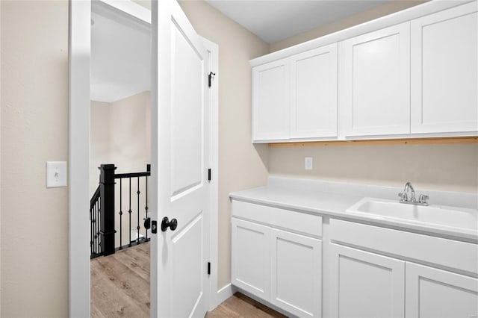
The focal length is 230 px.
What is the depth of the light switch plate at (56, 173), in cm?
103.9
